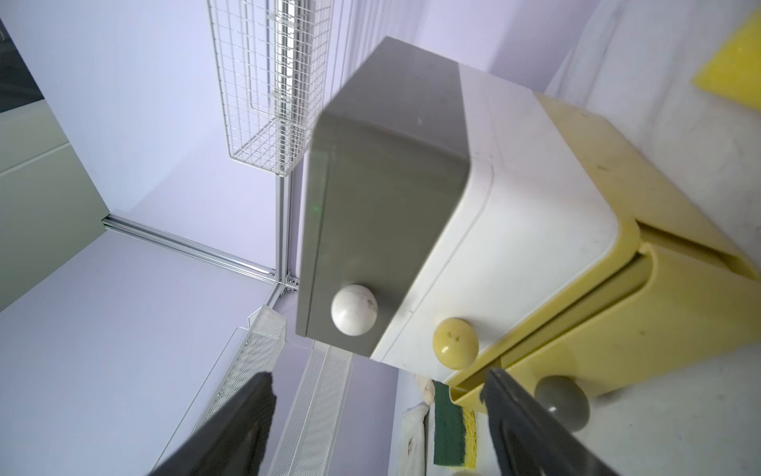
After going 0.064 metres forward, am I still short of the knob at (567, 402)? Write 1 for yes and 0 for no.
0
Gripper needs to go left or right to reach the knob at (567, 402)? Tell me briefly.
The knob at (567, 402) is positioned to the gripper's right.
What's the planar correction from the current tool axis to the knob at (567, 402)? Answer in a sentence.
The gripper should go 0.111 metres to the right and 0.064 metres down.
